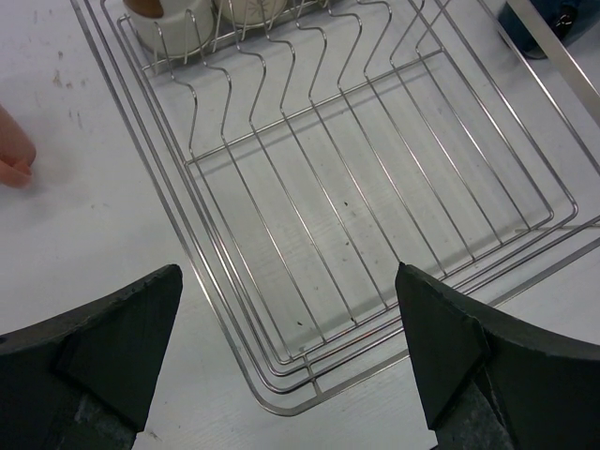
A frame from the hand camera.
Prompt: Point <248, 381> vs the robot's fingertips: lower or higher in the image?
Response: Lower

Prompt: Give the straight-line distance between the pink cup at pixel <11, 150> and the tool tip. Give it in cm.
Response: Approximately 31 centimetres

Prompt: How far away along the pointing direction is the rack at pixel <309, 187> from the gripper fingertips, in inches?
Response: Approximately 7 inches

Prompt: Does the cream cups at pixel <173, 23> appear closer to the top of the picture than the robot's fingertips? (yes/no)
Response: Yes

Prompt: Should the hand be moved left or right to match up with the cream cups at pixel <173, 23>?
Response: Left

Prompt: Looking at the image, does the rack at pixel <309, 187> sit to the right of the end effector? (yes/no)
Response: Yes

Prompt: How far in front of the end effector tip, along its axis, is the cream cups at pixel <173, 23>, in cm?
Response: Approximately 25 centimetres

